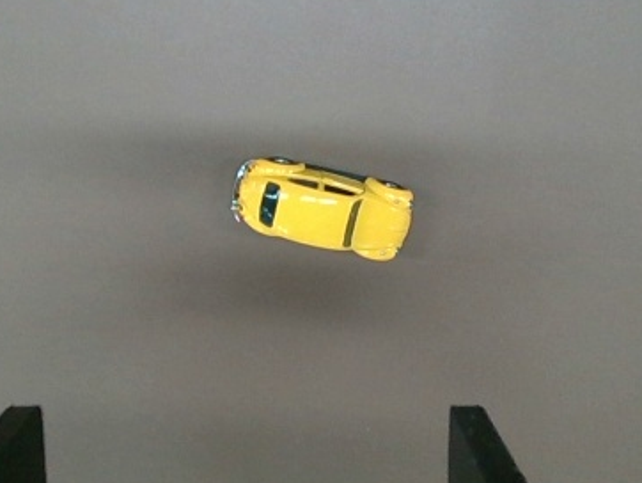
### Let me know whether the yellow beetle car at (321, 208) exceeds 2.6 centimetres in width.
yep

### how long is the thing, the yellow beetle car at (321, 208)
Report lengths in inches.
4.2 inches

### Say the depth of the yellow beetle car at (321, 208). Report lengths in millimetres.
397 millimetres

